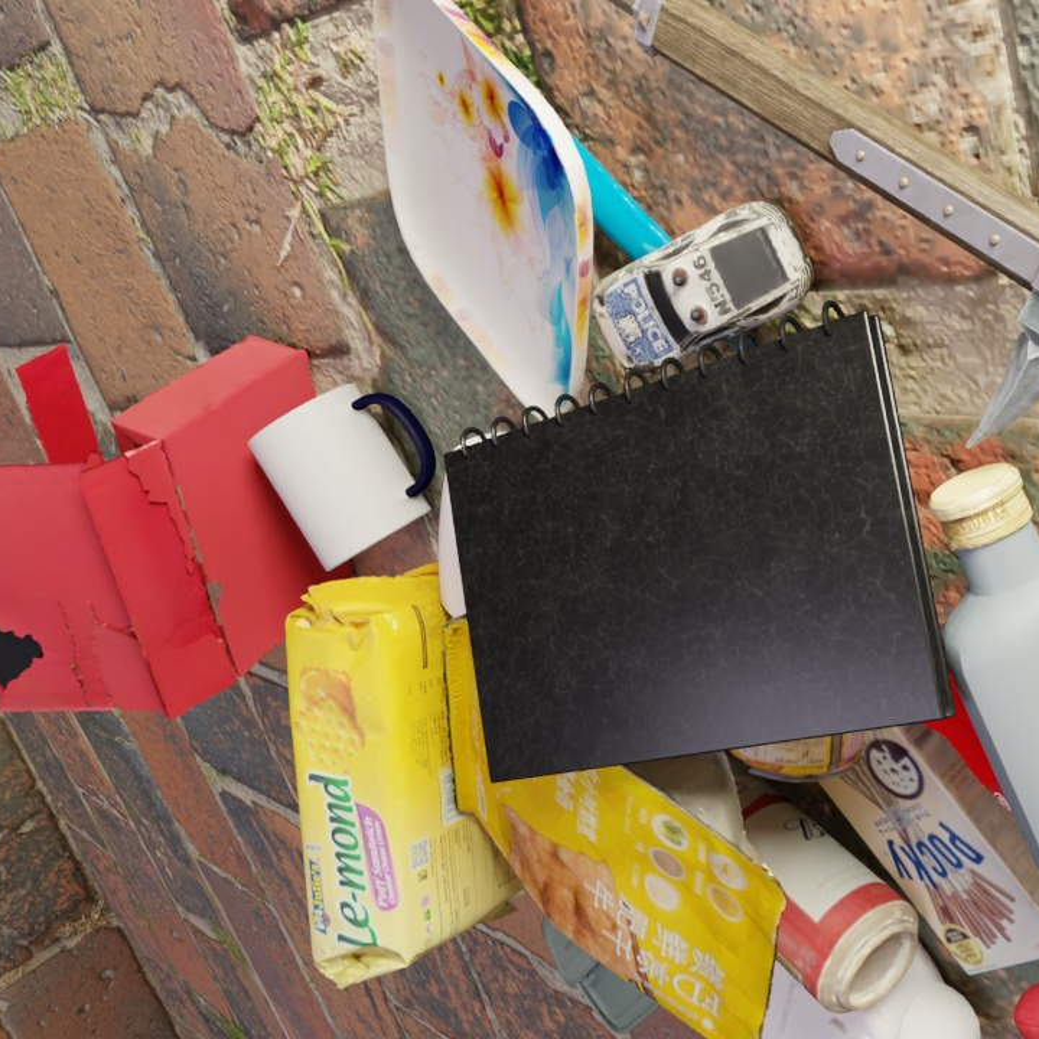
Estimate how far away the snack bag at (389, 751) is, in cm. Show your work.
Edge pixels: (314, 584), (416, 961)
True size ≈ 23.4 cm
Size in the image = sqrt((416 - 314)^2 + (961 - 584)^2) = 391 px
Focal length ≈ 1320 px
Distance from the camera = focal length * true size / size in the image = 1320 * 23.4 / 391 = 79.0 cm
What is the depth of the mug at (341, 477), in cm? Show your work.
Edge pixels: (285, 507), (422, 424)
True size ≈ 10.3 cm
Size in the image = sqrt((422 - 285)^2 + (507 - 424)^2) = 160 px
Distance from the camera = focal length * true size / size in the image = 1320 * 10.3 / 160 = 85.0 cm
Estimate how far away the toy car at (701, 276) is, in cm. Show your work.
Edge pixels: (603, 338), (799, 240)
True size ≈ 9.4 cm
Size in the image = sqrt((799 - 603)^2 + (338 - 240)^2) = 219 px
Distance from the camera = focal length * true size / size in the image = 1320 * 9.4 / 219 = 56.7 cm
